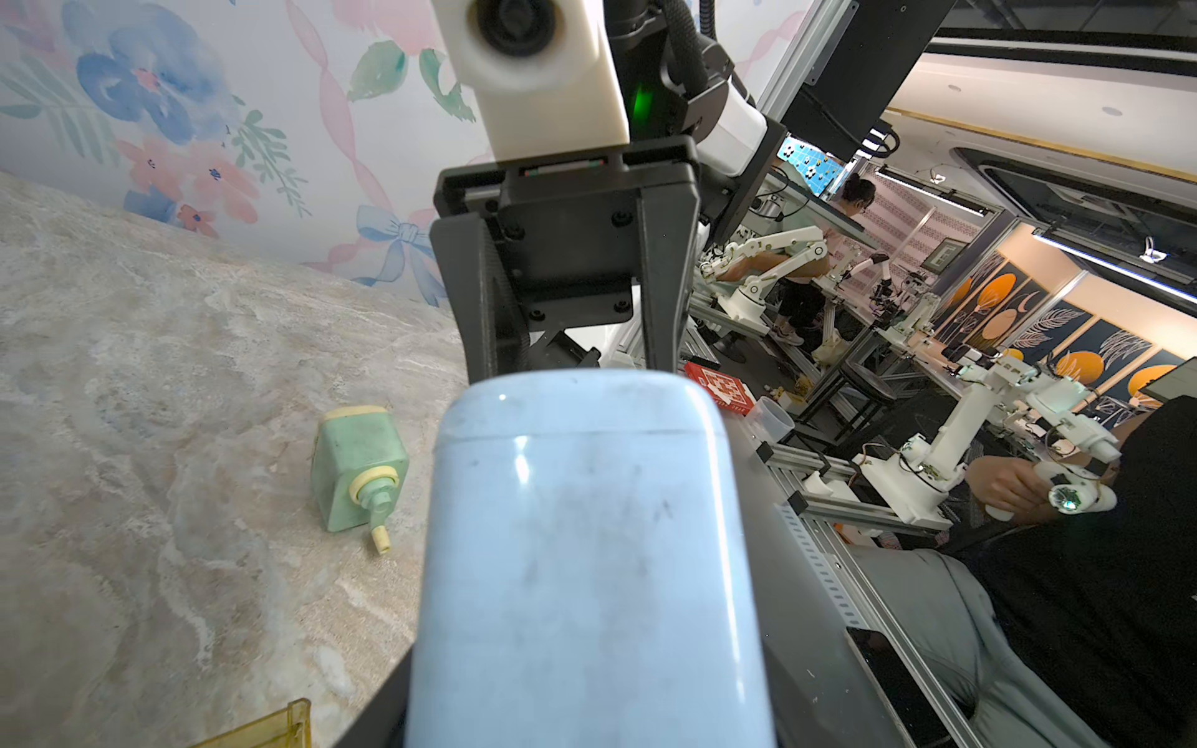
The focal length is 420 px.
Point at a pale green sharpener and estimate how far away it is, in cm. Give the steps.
Location: (359, 460)
Endpoints: (312, 465), (401, 484)
Apparent size = √((401 - 312)² + (484 - 465)²) = 91 px
Real size ≈ 7.3 cm
Depth = focal length × real size / apparent size = 420 × 7.3 / 91 = 33.7 cm
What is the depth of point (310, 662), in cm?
28.4
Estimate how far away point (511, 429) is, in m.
0.073
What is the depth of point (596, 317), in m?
0.192
